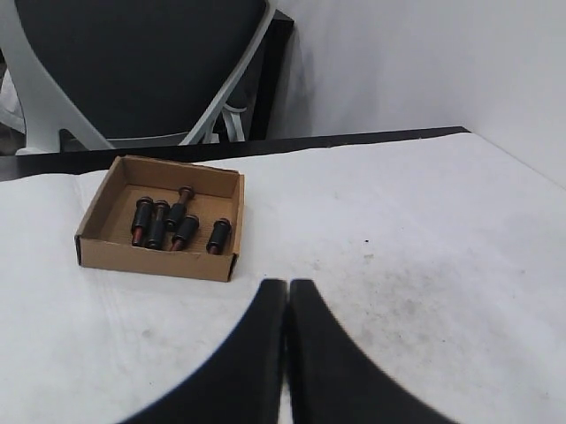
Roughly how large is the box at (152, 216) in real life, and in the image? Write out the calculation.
Physical size ≈ 15.4 cm
Opposite edges: (88, 209), (242, 226)
Apparent size = √((242 − 88)² + (226 − 209)²) = 155 px
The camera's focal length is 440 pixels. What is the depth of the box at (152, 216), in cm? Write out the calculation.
Distance from the camera = focal length × physical size / apparent size = 440 × 15.4 / 155 = 43.7 cm
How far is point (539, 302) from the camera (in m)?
0.515
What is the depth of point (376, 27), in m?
1.051
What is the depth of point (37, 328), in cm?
36.9
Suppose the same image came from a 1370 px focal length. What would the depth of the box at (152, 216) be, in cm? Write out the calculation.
Distance from the camera = focal length × physical size / apparent size = 1370 × 15.4 / 155 = 136.1 cm
